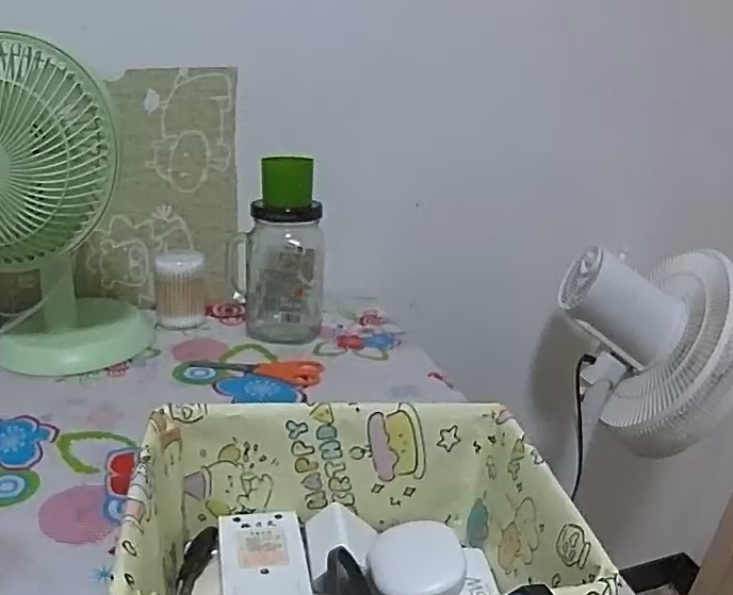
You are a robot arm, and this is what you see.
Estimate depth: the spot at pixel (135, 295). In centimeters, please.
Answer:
74.3
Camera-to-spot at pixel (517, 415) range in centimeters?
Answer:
98.8
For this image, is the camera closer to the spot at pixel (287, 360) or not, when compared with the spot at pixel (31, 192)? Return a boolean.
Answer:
false
